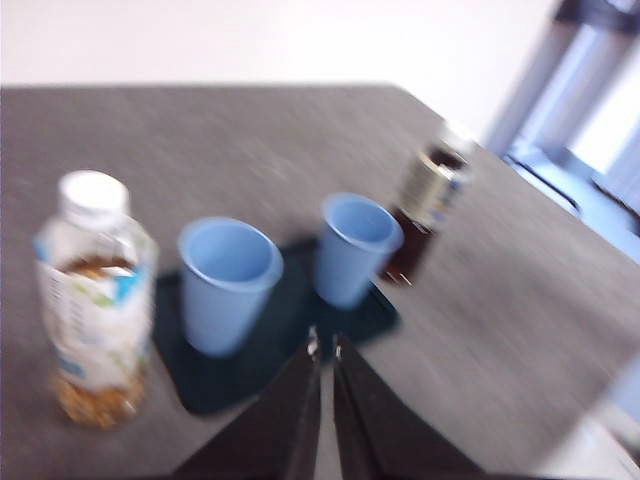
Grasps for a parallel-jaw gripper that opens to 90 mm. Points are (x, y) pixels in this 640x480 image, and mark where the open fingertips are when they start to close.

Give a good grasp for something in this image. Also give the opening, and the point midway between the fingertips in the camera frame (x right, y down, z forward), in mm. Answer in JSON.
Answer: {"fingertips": [[174, 283], [276, 283]], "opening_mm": 90, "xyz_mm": [-88, 38, 402]}

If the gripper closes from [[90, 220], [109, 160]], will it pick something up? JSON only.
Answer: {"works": false, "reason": "finger_hits_object"}

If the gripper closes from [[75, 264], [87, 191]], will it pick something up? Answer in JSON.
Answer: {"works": true}

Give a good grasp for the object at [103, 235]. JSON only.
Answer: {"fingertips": [[20, 225], [166, 233]]}

